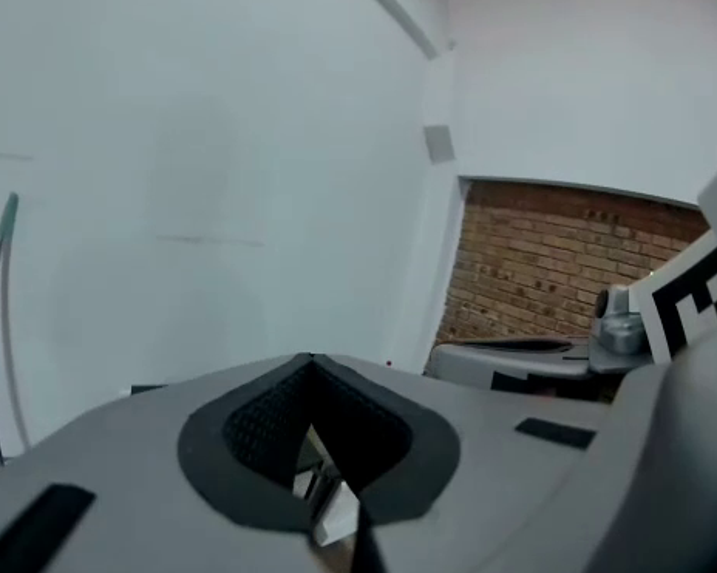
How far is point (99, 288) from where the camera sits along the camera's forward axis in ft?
1.137

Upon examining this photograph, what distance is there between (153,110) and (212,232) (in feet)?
1.146

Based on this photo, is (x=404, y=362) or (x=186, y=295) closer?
(x=186, y=295)

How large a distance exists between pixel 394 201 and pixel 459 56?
111.1 centimetres

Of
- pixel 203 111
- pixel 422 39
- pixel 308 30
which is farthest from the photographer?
pixel 422 39

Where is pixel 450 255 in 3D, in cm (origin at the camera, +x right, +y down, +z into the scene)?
(57.3, -17.8, 144.2)

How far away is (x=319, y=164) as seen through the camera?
71.0cm

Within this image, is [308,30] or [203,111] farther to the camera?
[308,30]

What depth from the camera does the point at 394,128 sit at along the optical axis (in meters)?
0.949

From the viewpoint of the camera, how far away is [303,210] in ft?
2.384

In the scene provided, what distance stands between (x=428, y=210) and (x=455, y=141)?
0.423m

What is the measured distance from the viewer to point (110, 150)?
26.7 cm

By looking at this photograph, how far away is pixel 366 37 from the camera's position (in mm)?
658

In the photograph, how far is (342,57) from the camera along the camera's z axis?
0.616 meters

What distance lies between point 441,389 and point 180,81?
2.356 feet

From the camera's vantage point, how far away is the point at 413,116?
1.036m

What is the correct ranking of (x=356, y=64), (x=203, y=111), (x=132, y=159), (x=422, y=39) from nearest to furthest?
(x=132, y=159), (x=203, y=111), (x=356, y=64), (x=422, y=39)

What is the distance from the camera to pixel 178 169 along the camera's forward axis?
402 millimetres

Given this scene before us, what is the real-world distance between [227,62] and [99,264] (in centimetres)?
62.6

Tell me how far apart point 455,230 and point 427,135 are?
0.590 meters

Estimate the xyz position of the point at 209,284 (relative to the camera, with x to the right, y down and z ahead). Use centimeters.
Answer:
(-41.1, 0.8, 56.6)

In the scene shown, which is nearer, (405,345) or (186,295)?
(186,295)

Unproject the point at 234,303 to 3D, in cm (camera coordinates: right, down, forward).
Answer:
(-37.1, 6.2, 64.4)
